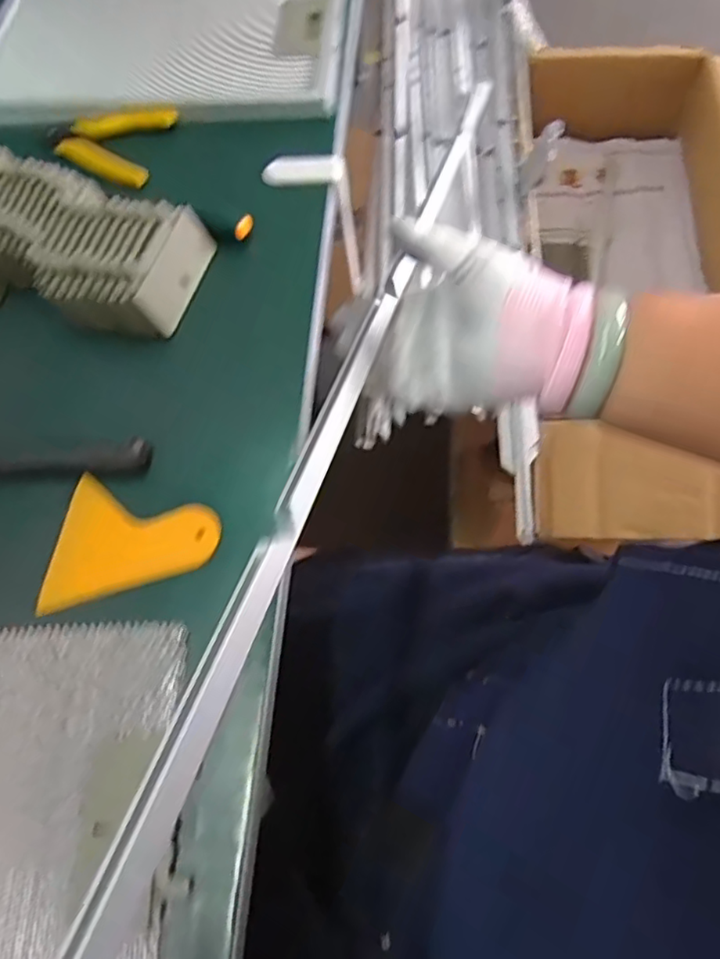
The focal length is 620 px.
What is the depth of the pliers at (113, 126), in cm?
53.1
